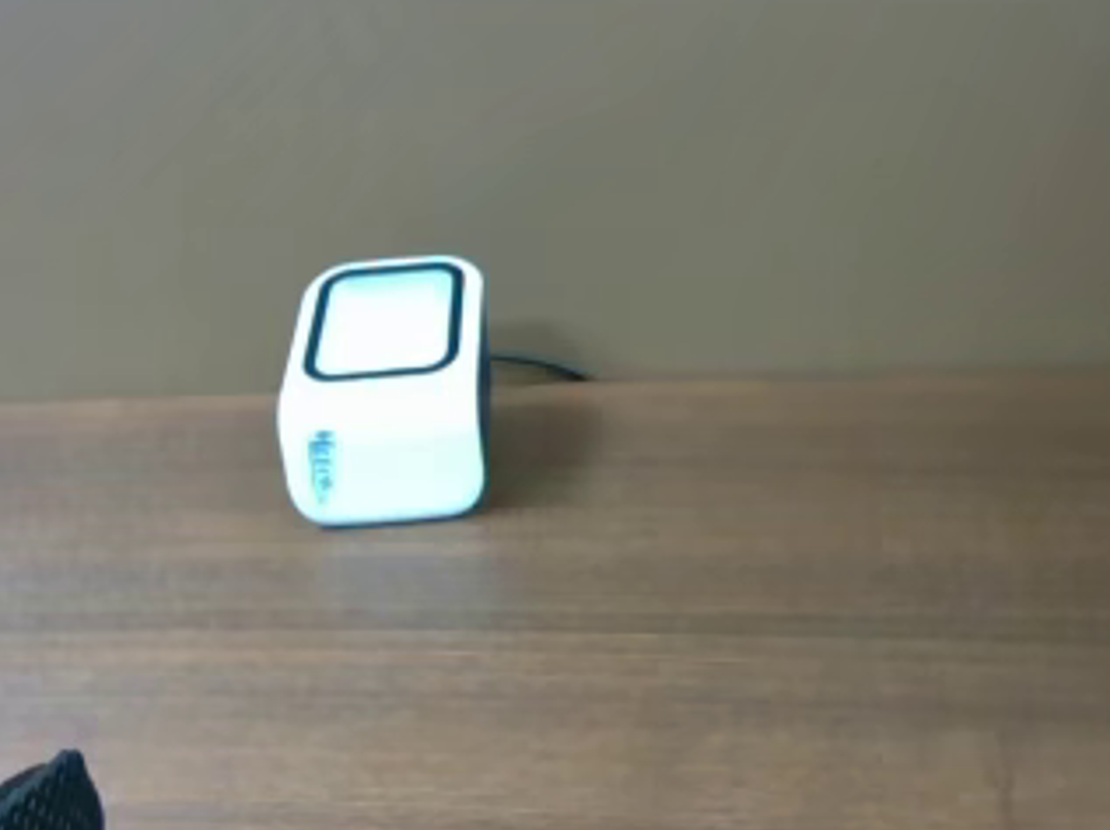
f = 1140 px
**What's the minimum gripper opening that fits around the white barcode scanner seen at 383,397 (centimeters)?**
9.3

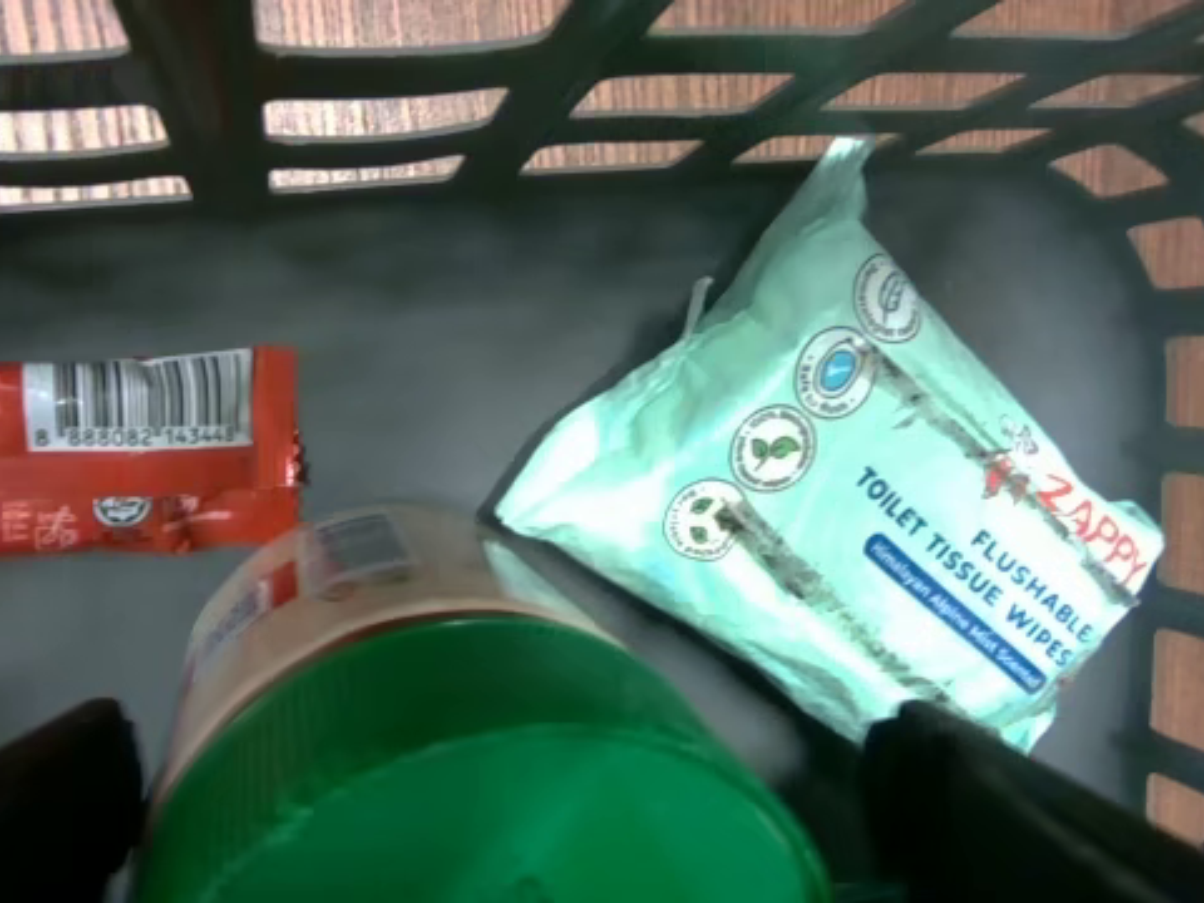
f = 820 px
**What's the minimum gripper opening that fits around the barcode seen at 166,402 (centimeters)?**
1.3

